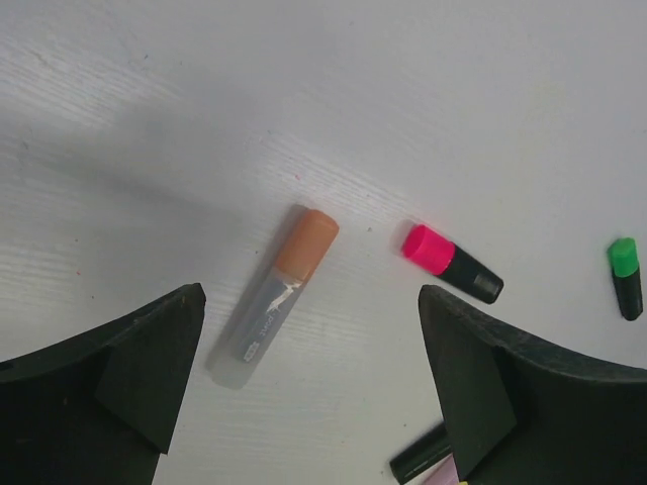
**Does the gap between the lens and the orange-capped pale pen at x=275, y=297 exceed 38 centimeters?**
No.

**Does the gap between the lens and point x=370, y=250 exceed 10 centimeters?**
Yes.

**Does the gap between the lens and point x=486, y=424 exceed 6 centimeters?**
Yes.

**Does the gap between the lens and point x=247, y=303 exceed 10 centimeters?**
Yes.

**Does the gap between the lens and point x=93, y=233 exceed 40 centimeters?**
No.

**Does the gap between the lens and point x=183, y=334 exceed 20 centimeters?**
No.

